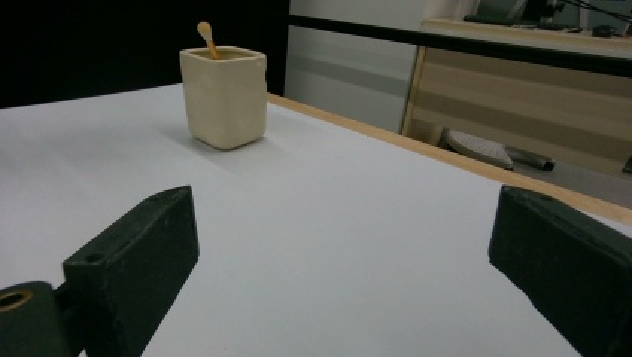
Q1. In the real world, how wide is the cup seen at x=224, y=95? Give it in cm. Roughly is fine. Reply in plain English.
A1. The width of the cup seen at x=224, y=95 is 10 centimeters.

